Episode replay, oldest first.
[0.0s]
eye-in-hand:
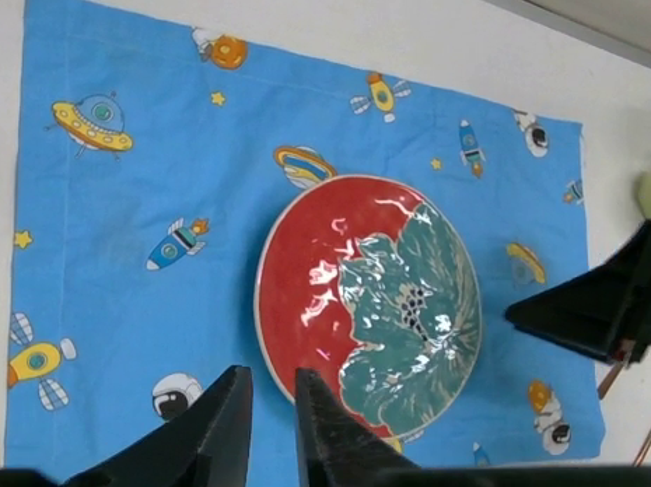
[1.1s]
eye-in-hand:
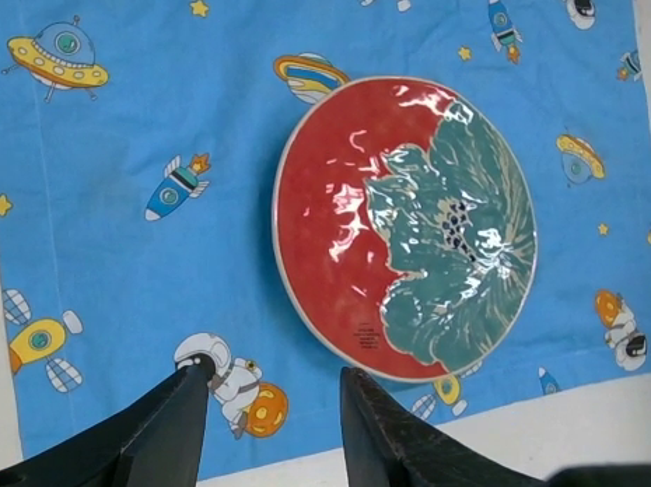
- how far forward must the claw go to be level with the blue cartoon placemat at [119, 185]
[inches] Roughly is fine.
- 8 inches
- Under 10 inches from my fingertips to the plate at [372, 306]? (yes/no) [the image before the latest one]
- no
